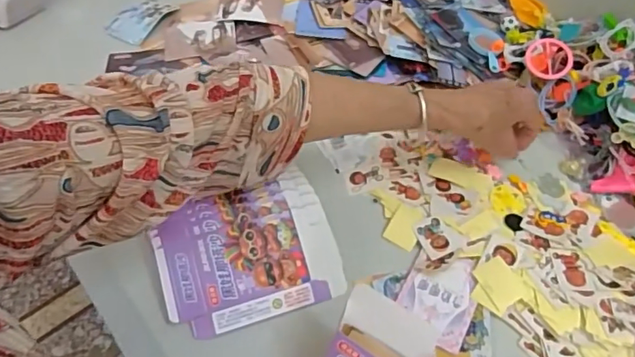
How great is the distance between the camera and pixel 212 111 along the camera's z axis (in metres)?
0.347

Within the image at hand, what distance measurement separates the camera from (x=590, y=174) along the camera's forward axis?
20.94 inches

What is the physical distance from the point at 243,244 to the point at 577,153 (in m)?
0.366

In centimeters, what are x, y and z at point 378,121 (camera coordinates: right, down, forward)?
(5.1, -4.8, 42.1)

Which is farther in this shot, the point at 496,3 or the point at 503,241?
the point at 496,3

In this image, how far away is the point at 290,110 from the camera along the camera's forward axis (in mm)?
375

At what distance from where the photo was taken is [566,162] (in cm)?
53.9

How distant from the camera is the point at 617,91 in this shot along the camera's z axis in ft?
1.669

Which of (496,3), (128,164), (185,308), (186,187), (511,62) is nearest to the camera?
(128,164)

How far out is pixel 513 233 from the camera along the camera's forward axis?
479mm

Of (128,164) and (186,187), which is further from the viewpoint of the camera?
(186,187)

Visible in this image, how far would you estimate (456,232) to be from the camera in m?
0.480

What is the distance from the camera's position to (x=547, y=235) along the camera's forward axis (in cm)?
47.5

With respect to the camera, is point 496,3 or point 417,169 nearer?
point 417,169

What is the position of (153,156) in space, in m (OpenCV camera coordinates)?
(-0.097, -0.014, 0.309)

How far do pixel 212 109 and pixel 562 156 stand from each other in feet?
1.299

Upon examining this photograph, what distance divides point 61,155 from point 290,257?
0.236m

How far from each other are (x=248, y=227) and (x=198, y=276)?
2.28 inches

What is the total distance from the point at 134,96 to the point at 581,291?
0.388 m

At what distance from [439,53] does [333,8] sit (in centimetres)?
15.4

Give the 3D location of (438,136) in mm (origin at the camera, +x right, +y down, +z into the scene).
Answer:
(134, -48, 559)

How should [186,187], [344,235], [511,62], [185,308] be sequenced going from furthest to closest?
1. [511,62]
2. [344,235]
3. [185,308]
4. [186,187]

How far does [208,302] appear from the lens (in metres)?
0.437
